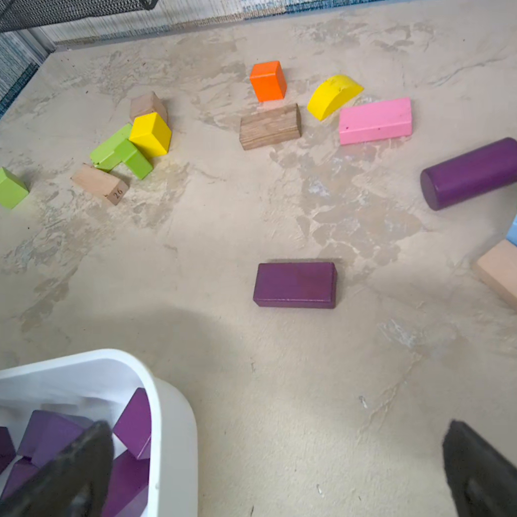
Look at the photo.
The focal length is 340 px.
[request] Estimate the actual length of the purple bar at pixel (289,284). In m, please.
[reply] 0.06 m
[request] teleop here, will the purple bar at pixel (289,284) fit between the pads at 0.013 m open?
[reply] no
[request] which one is more distant the lime green block at pixel (7,190) or the purple cylinder at pixel (479,172)
[reply] the lime green block
[request] From the camera, how far is the purple bar at pixel (289,284), in m?
[reply] 0.25 m
